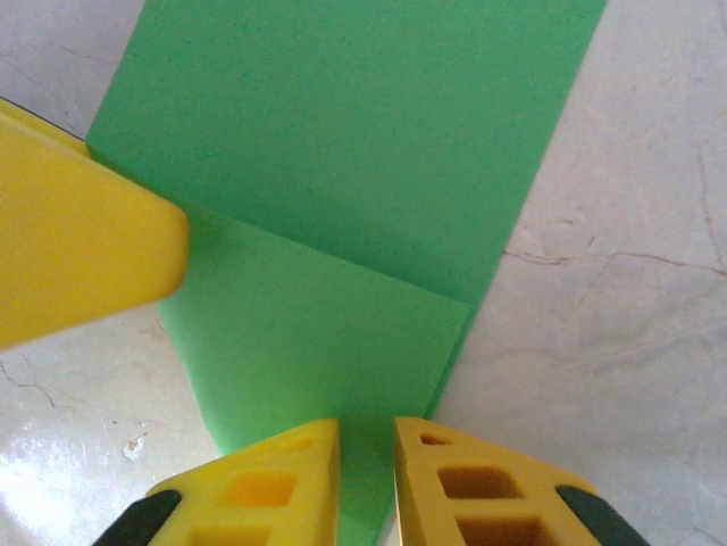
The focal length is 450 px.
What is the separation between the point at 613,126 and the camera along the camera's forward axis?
8.6 centimetres

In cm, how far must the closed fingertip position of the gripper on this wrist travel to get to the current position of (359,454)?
1.4

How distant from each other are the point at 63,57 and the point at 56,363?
0.10 metres

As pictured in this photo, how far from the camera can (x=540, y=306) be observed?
0.09 m

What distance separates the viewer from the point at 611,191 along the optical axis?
0.09m

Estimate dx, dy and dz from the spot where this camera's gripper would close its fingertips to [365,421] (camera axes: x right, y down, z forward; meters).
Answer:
(0.000, -0.001, 0.010)

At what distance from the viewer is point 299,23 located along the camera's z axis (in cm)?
11.2

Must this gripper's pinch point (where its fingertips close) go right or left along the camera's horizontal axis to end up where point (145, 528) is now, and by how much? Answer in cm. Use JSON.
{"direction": "left", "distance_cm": 2.8}

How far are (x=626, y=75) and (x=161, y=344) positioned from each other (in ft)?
0.43

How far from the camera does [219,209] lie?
0.394 ft

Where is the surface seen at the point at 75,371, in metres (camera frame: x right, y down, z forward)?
(-0.092, 0.032, 0.144)

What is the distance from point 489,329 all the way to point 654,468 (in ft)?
0.13

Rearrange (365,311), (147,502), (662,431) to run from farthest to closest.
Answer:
1. (365,311)
2. (662,431)
3. (147,502)

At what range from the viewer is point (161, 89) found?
0.13 metres

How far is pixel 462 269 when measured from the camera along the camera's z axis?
0.10 meters

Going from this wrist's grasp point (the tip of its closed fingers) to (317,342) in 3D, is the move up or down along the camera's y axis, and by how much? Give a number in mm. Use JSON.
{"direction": "up", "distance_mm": 19}

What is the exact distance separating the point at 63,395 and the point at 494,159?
15.1 cm

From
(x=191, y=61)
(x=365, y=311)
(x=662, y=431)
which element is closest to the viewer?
(x=662, y=431)

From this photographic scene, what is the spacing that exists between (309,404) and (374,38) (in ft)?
0.29

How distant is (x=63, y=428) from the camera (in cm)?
14.6

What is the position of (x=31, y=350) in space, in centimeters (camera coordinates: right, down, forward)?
(-11.4, 2.7, 15.4)

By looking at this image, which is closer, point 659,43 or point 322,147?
point 659,43

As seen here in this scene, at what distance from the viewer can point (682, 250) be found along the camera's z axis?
0.08m

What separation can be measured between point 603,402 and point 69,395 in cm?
15.5

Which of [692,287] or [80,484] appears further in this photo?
[80,484]

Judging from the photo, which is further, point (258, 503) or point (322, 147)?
point (322, 147)

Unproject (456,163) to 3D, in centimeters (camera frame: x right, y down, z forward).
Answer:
(2.1, -2.4, 9.6)
